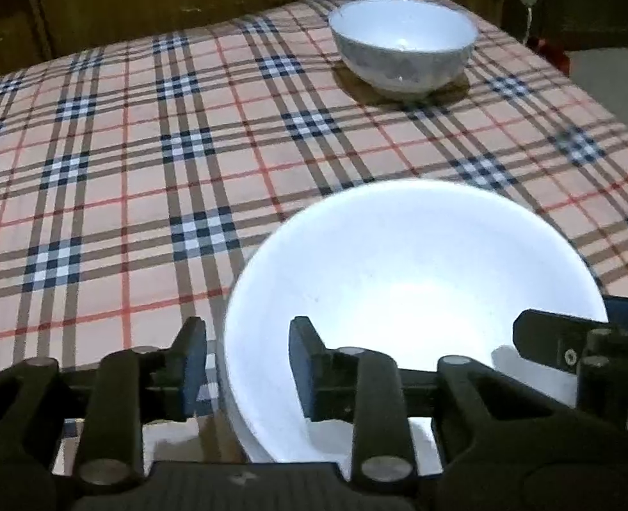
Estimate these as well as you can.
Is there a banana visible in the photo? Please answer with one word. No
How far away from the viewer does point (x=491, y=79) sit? It's 420 mm away.
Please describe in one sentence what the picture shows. Black gripper fingers are positioned at a large white bowl on a surface covered with checked fabric, with a smaller bowl farther back.
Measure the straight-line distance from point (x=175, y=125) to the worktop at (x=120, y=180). They're about 76 mm apart.
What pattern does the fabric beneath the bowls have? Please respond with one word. Plaid
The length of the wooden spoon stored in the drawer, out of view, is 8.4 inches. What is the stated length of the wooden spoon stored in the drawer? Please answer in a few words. 8.4 inches
